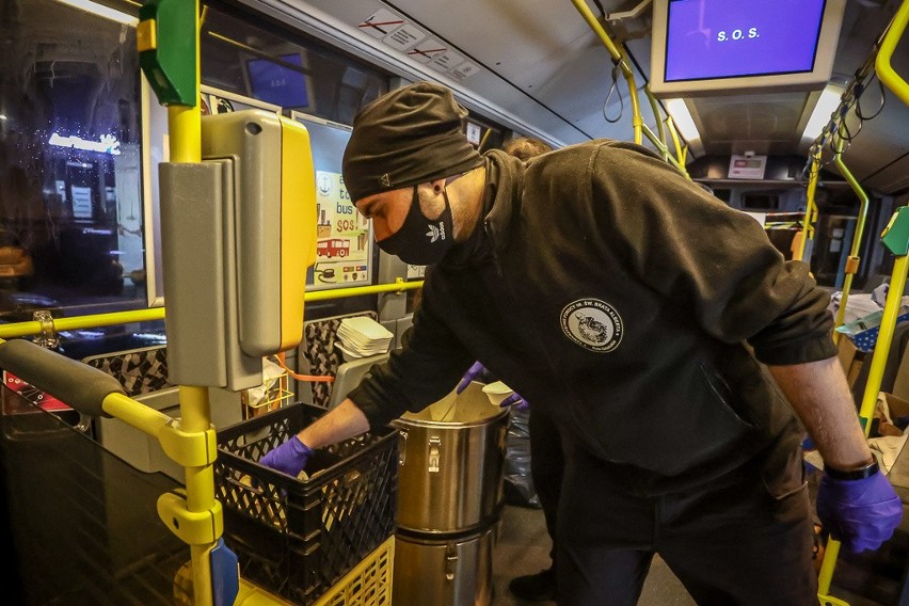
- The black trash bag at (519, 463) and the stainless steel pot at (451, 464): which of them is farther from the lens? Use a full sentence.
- Between the stainless steel pot at (451, 464) and the black trash bag at (519, 463), the one that lies farther from the camera is the black trash bag.
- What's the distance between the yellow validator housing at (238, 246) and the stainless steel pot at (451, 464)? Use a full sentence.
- The vector from the yellow validator housing at (238, 246) to the stainless steel pot at (451, 464) has a length of 92.3 cm.
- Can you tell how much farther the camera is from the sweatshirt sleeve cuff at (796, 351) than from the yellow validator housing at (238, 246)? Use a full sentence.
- The difference in camera distance, the sweatshirt sleeve cuff at (796, 351) minus the yellow validator housing at (238, 246), is 22.2 cm.
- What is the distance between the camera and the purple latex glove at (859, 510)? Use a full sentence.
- The range from the camera to the purple latex glove at (859, 510) is 94.5 cm.
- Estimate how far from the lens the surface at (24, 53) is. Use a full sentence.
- Looking through the camera, the surface at (24, 53) is about 123.2 cm away.
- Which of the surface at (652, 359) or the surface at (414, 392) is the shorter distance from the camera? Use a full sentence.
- Of the surface at (652, 359) and the surface at (414, 392), nearest the camera position is the surface at (652, 359).
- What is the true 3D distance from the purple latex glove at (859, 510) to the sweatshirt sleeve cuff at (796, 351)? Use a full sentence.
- Measured in 3D, the distance from the purple latex glove at (859, 510) to the sweatshirt sleeve cuff at (796, 351) is 31.0 cm.
